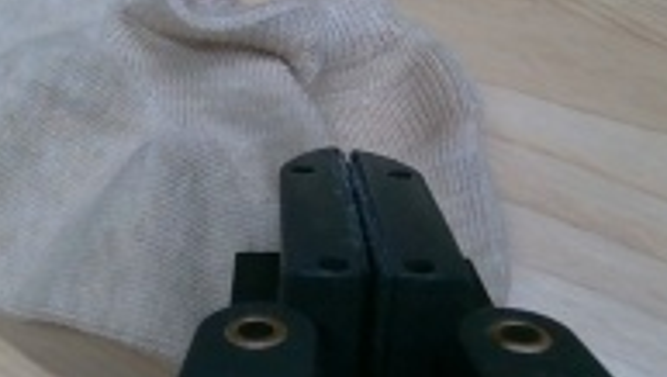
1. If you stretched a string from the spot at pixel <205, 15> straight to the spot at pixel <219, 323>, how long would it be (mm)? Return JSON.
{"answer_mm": 54}
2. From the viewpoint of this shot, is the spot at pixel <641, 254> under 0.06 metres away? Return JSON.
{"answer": false}
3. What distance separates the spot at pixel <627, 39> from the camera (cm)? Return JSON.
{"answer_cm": 14}
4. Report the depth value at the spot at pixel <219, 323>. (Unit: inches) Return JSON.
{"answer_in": 3}
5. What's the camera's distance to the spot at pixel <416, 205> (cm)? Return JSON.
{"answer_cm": 9}
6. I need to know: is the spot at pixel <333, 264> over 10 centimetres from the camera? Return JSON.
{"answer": false}
